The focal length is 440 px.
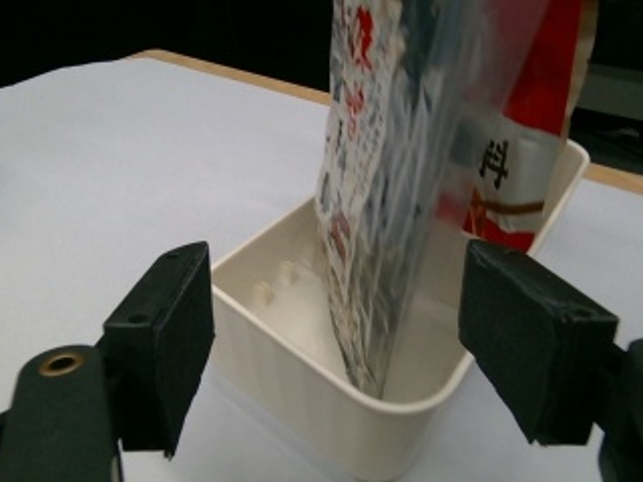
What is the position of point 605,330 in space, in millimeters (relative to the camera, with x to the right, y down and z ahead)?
(43, 14, 69)

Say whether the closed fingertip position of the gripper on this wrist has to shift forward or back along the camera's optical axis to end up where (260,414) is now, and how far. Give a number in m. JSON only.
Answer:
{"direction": "forward", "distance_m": 0.121}

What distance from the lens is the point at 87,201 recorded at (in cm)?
38.1

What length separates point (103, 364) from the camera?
2.55 inches

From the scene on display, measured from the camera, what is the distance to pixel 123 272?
0.316m

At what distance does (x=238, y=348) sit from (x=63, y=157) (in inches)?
13.74

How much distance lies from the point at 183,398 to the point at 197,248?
3.2 cm

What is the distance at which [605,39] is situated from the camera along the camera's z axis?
1.682 metres

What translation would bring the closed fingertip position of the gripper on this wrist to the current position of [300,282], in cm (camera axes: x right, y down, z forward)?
(-1.8, 2.0, 19.2)

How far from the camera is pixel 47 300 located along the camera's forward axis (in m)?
0.294

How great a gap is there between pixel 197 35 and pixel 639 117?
150.6 cm

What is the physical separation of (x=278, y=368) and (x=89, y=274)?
0.201m

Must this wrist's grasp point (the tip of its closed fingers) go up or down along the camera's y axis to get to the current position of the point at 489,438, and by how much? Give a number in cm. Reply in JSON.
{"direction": "down", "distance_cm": 9.6}

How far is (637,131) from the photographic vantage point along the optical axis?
1857 mm

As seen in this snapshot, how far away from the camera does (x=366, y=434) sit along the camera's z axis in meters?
0.173

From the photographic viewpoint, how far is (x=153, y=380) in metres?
0.067

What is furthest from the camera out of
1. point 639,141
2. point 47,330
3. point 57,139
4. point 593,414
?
point 639,141

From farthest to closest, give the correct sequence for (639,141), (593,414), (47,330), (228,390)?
1. (639,141)
2. (47,330)
3. (228,390)
4. (593,414)

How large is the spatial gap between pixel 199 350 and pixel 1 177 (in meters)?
0.436

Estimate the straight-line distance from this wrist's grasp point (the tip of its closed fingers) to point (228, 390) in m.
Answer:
0.163

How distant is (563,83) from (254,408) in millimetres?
215

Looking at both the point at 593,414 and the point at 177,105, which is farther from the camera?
the point at 177,105

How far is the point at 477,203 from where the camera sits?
252 millimetres

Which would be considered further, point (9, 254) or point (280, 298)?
point (9, 254)

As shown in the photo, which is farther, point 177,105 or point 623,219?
point 177,105

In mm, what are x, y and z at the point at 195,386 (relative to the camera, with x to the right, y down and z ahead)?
(-25, 29, 85)

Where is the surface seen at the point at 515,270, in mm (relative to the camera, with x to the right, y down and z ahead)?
(37, 6, 85)
